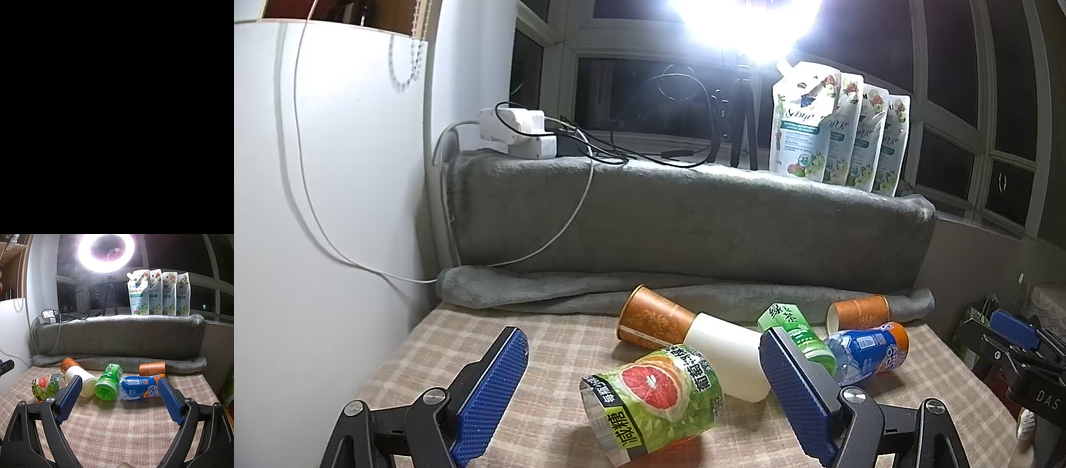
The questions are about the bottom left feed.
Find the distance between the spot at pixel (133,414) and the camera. 24.1 cm.
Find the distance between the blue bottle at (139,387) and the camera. 25.9 cm.
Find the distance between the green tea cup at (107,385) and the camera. 26.7 cm.
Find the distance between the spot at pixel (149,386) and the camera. 25.8 cm.
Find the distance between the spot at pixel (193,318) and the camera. 33.4 cm.
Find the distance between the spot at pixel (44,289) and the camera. 55.1 cm.
